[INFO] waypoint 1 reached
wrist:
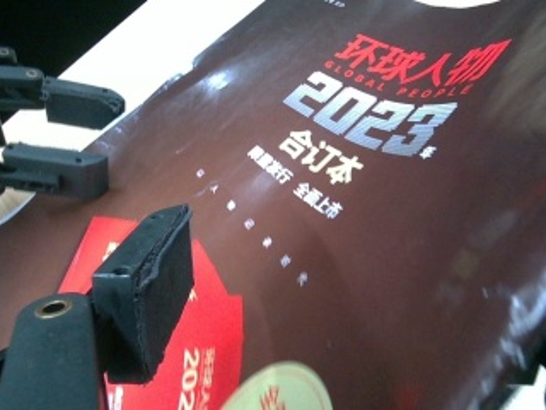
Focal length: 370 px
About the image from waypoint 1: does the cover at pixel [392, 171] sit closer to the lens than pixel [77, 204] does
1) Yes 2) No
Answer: 1
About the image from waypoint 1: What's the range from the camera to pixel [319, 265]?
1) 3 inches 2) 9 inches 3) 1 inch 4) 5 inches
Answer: 4
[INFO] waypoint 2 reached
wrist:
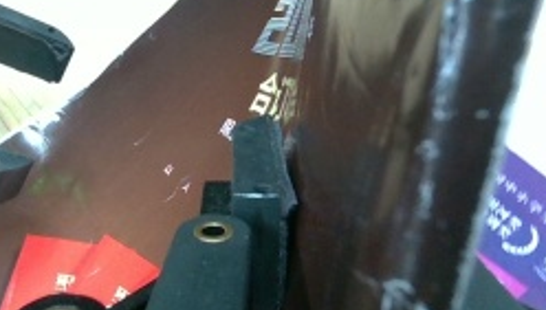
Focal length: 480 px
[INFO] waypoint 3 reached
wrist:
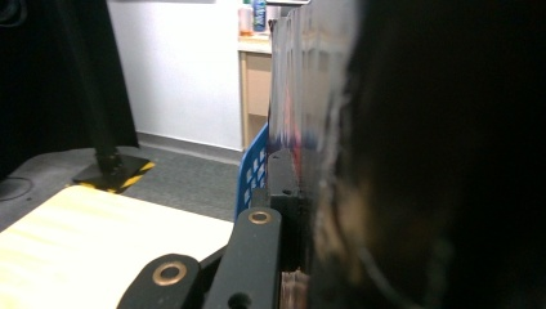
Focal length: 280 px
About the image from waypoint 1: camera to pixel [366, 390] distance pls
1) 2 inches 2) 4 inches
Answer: 2
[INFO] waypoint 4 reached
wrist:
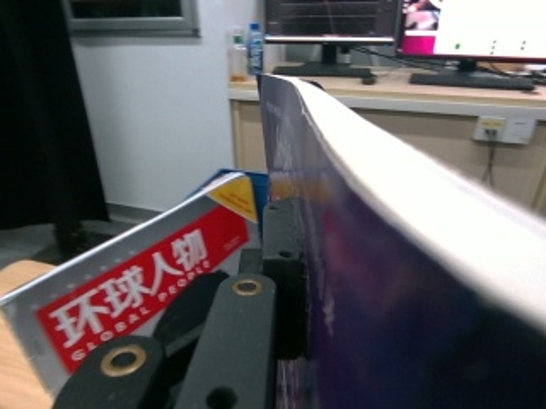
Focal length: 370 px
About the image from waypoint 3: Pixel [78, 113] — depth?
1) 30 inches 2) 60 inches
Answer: 2
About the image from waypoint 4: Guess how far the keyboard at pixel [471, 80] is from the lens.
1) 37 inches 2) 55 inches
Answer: 2
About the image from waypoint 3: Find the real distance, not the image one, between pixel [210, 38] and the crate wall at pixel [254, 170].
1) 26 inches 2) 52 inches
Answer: 2
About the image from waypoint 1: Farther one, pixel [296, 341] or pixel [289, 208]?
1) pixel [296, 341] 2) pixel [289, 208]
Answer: 2
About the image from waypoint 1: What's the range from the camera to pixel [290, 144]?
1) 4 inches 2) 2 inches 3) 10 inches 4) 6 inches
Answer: 4
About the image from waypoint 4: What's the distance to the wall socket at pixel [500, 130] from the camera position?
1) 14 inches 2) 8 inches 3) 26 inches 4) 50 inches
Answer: 4
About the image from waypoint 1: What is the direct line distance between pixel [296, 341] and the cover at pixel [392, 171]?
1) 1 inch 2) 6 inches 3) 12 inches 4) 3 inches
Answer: 4
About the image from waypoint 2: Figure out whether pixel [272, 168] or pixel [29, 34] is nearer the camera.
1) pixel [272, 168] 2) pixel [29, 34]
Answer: 1
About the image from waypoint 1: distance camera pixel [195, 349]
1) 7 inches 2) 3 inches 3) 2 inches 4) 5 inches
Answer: 4
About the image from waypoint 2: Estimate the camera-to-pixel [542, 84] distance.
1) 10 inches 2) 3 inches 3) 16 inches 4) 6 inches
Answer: 1
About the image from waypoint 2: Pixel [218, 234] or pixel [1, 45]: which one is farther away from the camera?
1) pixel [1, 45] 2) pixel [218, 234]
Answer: 1
